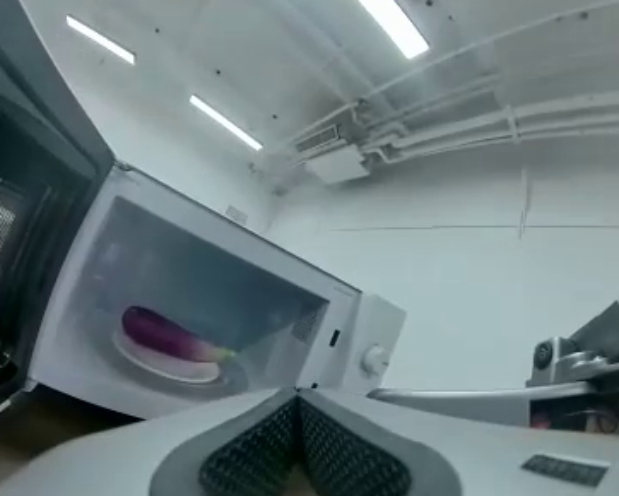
i need the depth for pixel (508,153) Answer: 6.7 feet.
i need the depth for pixel (371,158) Answer: 10.0 feet.
i need the depth for pixel (158,363) Answer: 0.9 feet.
i need the depth for pixel (108,70) Answer: 9.8 feet.
i need the depth for pixel (435,82) Answer: 7.5 feet.
i need the depth for pixel (542,279) Answer: 4.7 feet.
Distance, pixel (508,153) to pixel (542,279)? Answer: 4.3 feet.
